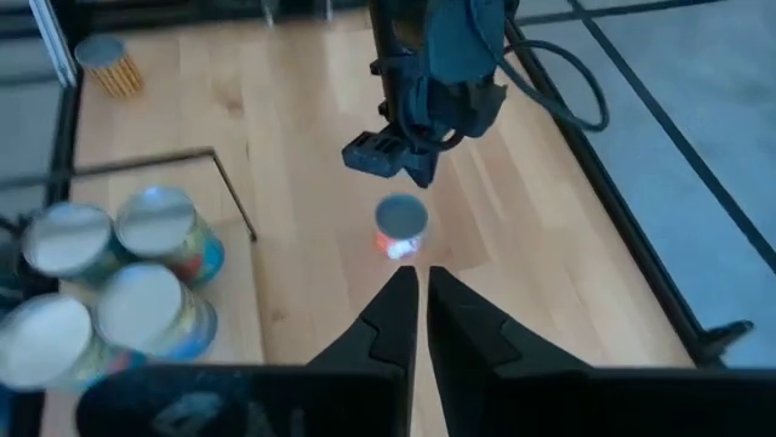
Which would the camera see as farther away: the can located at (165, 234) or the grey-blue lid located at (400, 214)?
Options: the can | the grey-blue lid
the grey-blue lid
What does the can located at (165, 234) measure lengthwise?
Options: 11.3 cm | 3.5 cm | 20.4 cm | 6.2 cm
11.3 cm
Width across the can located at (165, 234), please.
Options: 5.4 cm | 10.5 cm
5.4 cm
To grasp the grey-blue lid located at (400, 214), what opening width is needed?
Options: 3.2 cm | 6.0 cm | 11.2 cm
6.0 cm
